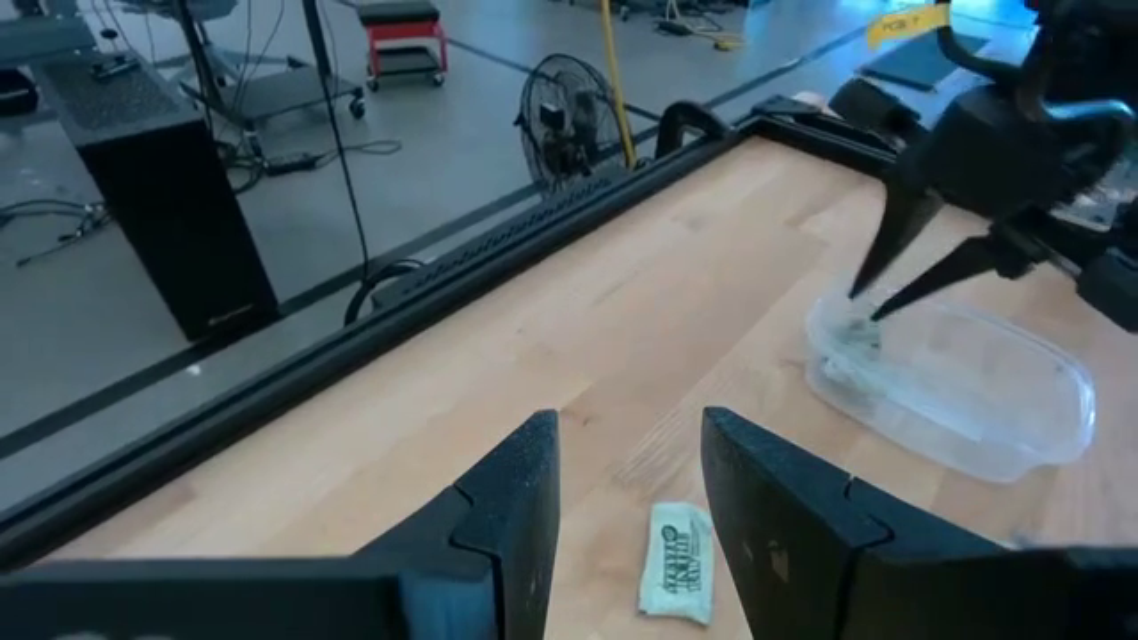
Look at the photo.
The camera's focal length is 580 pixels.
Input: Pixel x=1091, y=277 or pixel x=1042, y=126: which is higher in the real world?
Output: pixel x=1042, y=126
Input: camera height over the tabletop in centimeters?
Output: 26.7 cm
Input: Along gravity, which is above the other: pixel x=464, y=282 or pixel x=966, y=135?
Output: pixel x=966, y=135
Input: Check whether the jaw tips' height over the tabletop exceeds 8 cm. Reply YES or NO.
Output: YES
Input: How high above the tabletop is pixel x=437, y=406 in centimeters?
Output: 0.0 cm
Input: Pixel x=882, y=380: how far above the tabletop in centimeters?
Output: 1.7 cm
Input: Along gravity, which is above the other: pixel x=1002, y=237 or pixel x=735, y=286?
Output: pixel x=1002, y=237
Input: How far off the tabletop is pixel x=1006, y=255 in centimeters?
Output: 11.3 cm
